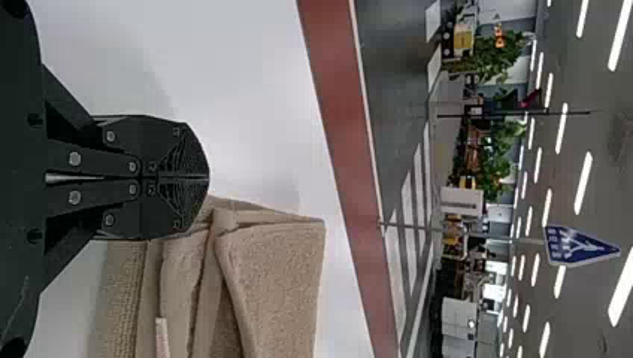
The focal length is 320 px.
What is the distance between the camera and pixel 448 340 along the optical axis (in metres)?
7.888

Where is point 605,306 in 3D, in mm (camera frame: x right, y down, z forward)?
(4179, 1868, 4640)

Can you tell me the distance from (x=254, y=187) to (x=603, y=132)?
661.9cm

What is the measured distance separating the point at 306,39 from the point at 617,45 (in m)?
5.258

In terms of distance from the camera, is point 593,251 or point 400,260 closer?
point 593,251

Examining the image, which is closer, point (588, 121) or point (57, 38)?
point (57, 38)

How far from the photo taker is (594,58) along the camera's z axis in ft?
18.597

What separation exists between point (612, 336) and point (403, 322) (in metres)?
2.743

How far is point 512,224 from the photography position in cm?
1176.4

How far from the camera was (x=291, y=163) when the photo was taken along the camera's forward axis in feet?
1.196

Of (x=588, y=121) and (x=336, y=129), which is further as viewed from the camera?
(x=588, y=121)

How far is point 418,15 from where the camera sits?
208.24 inches

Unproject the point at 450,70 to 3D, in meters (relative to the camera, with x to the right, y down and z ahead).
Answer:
(3.259, -2.615, 7.859)

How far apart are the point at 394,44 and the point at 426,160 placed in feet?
9.616

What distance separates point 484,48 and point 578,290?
18.895ft

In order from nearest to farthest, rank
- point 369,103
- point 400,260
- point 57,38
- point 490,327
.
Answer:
point 57,38, point 369,103, point 400,260, point 490,327

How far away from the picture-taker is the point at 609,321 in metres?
4.466

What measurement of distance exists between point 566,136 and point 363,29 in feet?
21.736

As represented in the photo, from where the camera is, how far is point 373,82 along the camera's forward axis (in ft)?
10.827

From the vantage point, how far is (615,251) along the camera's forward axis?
2.576 m

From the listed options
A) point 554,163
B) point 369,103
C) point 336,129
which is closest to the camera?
point 336,129

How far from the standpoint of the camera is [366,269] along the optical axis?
3327 millimetres

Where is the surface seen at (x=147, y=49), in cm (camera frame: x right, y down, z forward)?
(-10.8, -8.1, 20.4)
